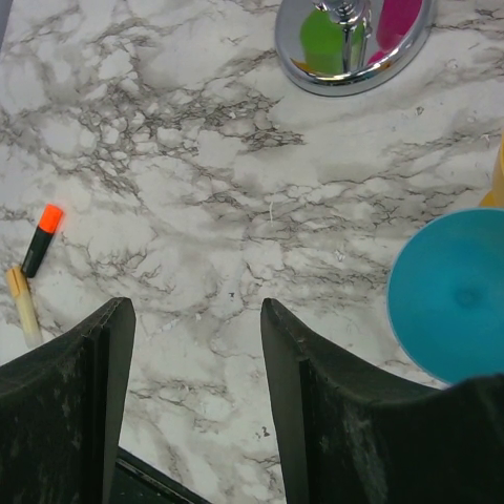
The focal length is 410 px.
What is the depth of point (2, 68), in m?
0.663
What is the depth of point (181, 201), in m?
0.471
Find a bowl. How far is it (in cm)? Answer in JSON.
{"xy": [465, 284], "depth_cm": 32.0}
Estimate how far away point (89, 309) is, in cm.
52.1
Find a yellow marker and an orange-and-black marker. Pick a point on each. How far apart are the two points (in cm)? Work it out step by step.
Yellow marker: pixel (17, 282), depth ≈ 57.2 cm
Orange-and-black marker: pixel (45, 230), depth ≈ 55.3 cm
Difference in the image plane ≈ 8.6 cm
Depth difference = 57.2 − 55.3 = 1.9 cm
Total distance = √(difference in the image plane² + depth difference²) = √(8.6² + 1.9²) = 8.8 cm
